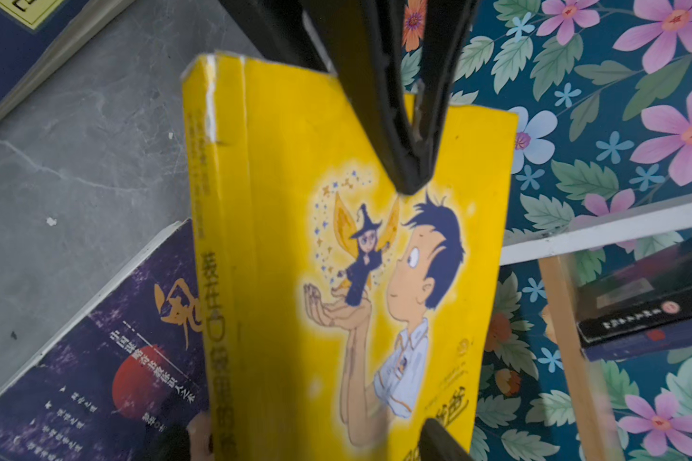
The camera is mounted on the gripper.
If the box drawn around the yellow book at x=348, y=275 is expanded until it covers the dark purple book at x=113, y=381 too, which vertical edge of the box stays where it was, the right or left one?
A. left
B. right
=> B
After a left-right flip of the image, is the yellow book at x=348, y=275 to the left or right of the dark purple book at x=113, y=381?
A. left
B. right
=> A
